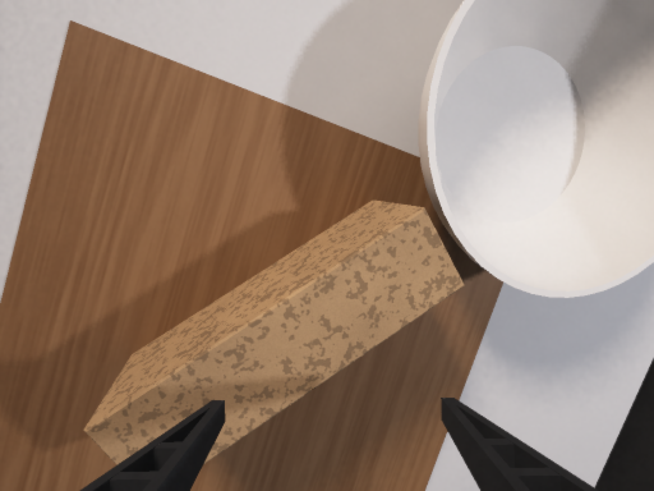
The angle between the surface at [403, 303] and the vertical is 90 degrees.
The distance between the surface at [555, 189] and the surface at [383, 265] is 13.5 cm.
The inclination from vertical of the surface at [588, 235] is 32 degrees.
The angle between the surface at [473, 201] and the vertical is 90 degrees.
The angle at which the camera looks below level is 74 degrees.
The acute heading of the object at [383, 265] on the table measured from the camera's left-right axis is 31 degrees.
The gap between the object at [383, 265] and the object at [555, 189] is 0.8 cm.
